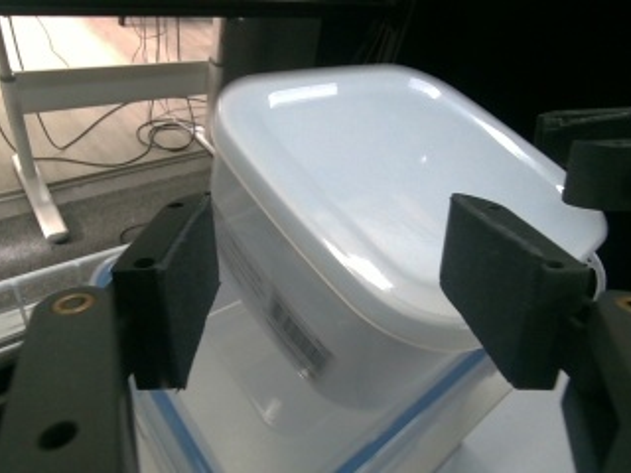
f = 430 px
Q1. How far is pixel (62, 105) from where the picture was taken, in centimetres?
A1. 143.4 cm

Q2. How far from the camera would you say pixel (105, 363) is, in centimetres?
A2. 6.0 cm

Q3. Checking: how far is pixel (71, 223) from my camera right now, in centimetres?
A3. 142.7 cm

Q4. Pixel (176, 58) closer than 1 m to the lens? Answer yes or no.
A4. no

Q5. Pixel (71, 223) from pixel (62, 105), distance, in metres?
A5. 0.409 m

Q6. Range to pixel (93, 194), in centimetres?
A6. 156.5 cm

